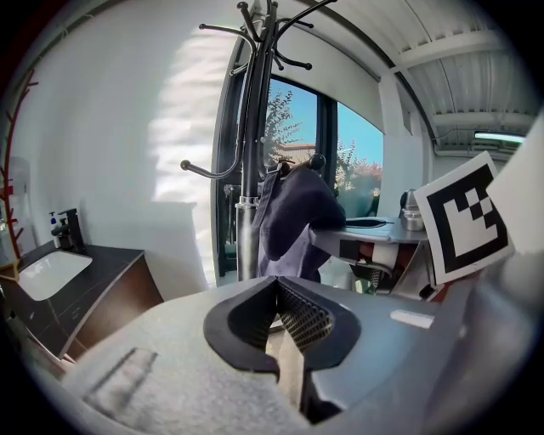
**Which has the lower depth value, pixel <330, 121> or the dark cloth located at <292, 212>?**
The dark cloth located at <292, 212>

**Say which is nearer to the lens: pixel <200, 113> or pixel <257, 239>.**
Pixel <257, 239>

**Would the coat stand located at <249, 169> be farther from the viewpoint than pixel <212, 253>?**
No

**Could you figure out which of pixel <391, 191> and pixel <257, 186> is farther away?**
Pixel <391, 191>

